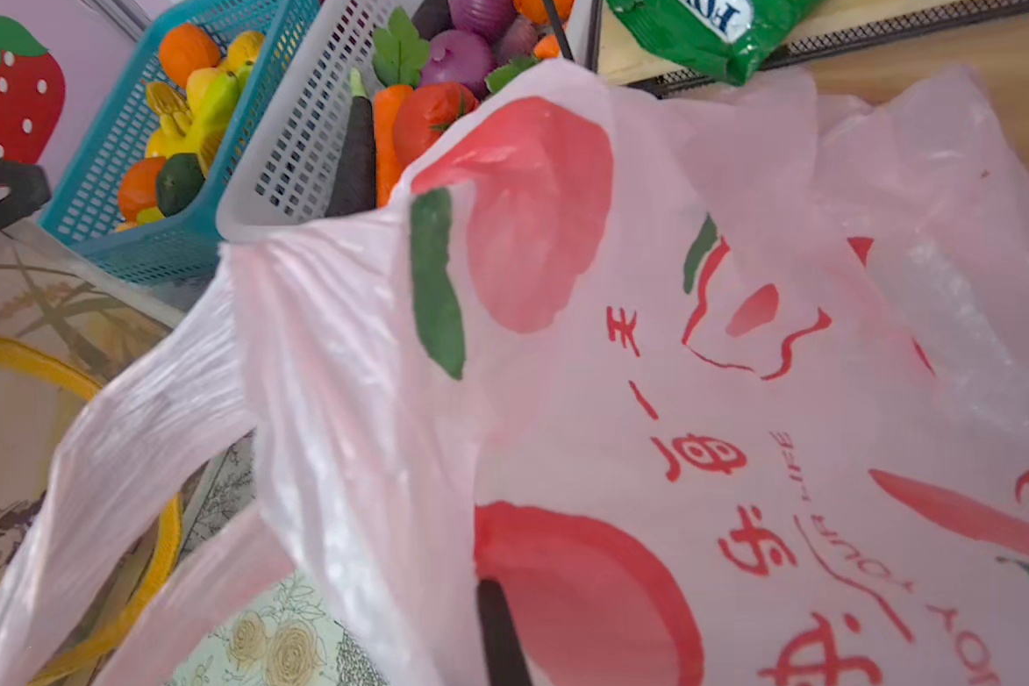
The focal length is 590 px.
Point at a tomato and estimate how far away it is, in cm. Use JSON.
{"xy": [438, 103], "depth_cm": 42.5}
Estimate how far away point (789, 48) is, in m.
0.208
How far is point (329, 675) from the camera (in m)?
0.342
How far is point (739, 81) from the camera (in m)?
0.191
